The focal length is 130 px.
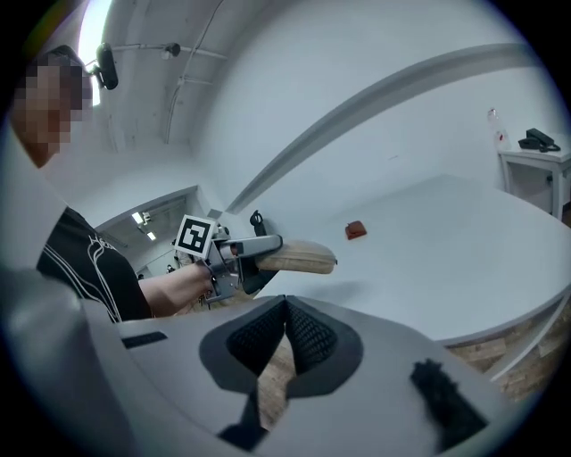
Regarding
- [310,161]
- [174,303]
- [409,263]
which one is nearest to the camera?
[174,303]

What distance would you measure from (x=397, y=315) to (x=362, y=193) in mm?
1015

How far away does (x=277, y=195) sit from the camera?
4.941ft

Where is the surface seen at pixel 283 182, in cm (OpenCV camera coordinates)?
(-3.3, -47.1, 139.5)

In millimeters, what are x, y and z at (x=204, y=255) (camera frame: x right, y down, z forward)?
(-135, 48, 201)

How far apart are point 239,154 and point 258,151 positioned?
308 millimetres

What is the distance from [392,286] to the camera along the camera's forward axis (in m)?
0.237

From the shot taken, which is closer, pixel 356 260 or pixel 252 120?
pixel 356 260

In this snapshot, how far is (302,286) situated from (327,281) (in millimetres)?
96

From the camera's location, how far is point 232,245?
0.224m

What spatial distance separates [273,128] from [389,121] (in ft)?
3.033

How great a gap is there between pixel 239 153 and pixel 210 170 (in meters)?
0.805

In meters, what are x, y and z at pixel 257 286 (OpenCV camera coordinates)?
(-0.316, 0.658, 1.385)

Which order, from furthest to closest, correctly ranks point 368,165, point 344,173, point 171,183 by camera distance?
1. point 171,183
2. point 344,173
3. point 368,165

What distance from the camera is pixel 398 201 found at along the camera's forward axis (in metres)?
0.642

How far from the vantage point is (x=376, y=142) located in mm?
782

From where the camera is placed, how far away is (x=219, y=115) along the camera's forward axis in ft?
4.236

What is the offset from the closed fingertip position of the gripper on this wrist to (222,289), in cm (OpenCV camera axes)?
(-11.7, 6.9, 12.8)

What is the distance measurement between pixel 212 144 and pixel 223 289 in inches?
80.83

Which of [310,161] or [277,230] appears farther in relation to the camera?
[277,230]

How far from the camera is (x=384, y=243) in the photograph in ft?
1.309

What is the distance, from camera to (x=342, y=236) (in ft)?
2.109

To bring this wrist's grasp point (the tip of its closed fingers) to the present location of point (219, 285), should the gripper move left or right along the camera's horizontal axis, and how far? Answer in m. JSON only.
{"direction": "left", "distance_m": 0.120}

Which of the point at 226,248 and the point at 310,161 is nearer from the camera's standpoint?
the point at 226,248

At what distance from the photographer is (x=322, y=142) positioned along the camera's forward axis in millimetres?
1003

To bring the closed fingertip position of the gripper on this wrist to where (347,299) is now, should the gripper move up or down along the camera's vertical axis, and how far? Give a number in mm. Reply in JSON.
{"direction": "down", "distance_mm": 120}

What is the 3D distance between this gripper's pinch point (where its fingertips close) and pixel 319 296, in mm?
292
